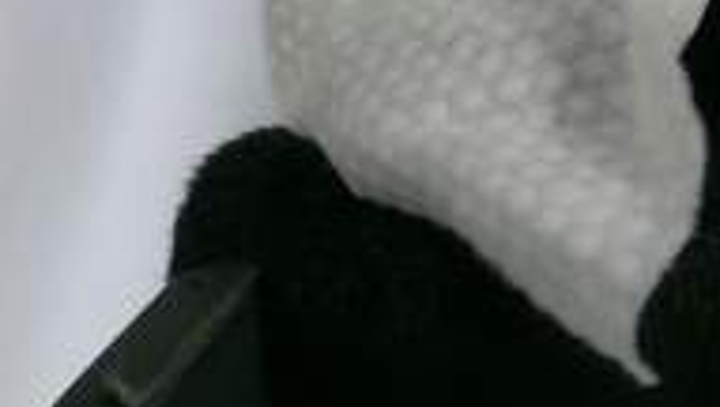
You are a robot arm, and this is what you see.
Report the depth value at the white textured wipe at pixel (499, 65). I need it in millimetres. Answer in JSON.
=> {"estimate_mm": 101}
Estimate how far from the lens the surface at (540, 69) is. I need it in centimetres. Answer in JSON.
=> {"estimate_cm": 9.9}
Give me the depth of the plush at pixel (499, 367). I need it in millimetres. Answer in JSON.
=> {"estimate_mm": 101}
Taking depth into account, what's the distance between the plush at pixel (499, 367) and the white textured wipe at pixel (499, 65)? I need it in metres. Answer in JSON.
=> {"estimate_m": 0.038}
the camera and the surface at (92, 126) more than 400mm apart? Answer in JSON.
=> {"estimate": false}
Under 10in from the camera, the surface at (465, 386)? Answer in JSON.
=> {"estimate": true}
